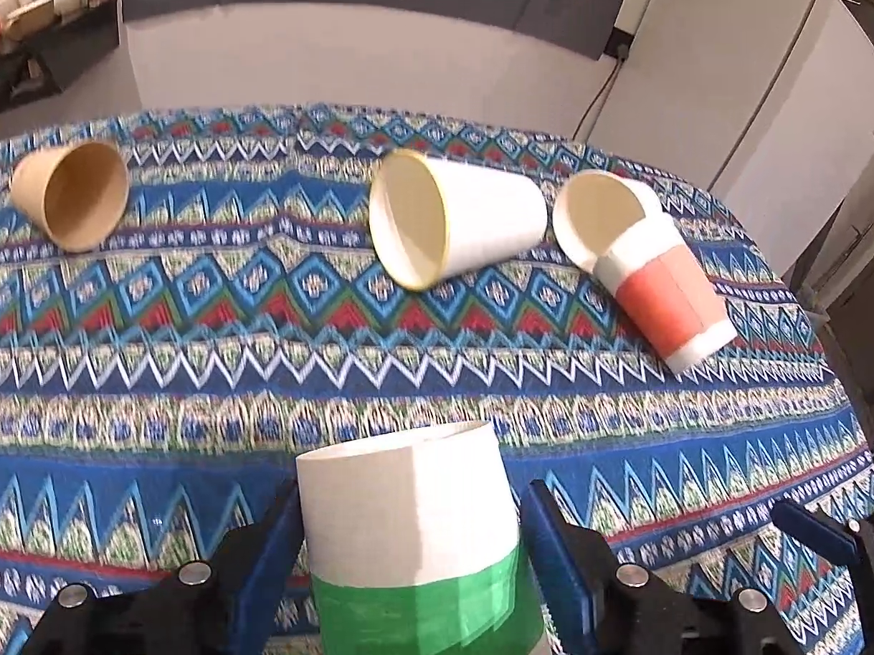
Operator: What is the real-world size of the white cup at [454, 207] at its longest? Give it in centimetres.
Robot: approximately 10.2 centimeters
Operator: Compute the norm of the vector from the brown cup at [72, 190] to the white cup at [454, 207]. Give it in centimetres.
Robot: approximately 26.0 centimeters
